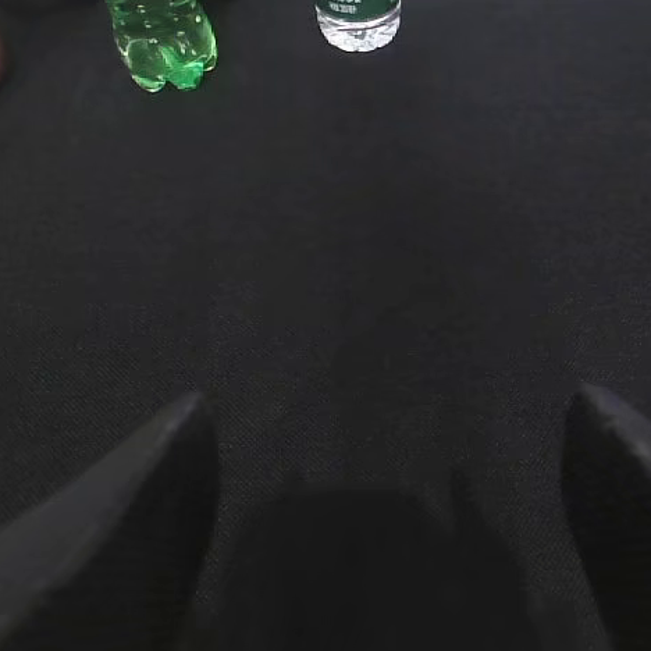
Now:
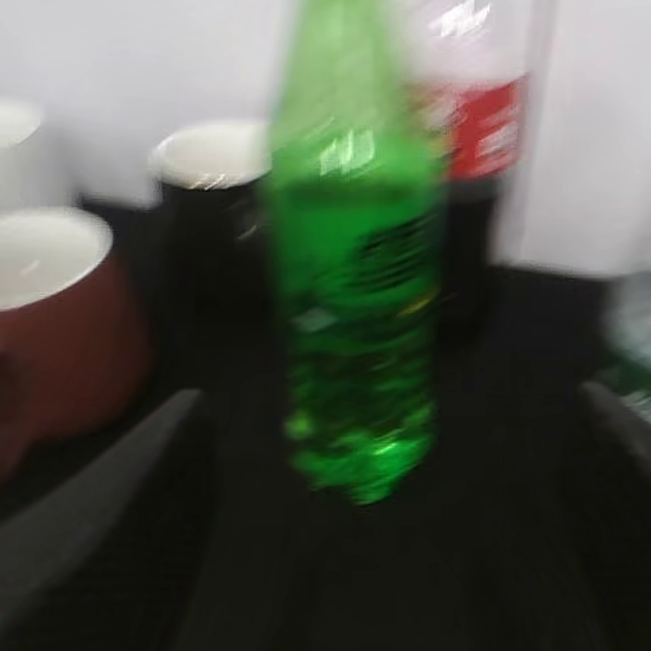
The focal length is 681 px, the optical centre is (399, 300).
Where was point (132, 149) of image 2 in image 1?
out of view
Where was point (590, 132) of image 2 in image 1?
out of view
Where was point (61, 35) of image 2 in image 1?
out of view
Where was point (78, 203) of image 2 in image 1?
out of view
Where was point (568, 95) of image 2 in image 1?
out of view
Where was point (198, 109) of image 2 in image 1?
out of view
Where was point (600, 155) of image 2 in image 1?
out of view
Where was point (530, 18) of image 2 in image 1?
out of view
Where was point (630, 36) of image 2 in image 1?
out of view
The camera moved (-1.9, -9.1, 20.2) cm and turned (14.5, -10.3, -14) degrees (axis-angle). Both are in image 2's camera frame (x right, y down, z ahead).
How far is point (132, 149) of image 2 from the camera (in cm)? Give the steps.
In image 1: out of view, so can't triangulate
Estimated depth ~ 59.9 cm
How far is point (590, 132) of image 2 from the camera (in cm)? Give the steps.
In image 1: out of view, so can't triangulate
Estimated depth ~ 47.3 cm
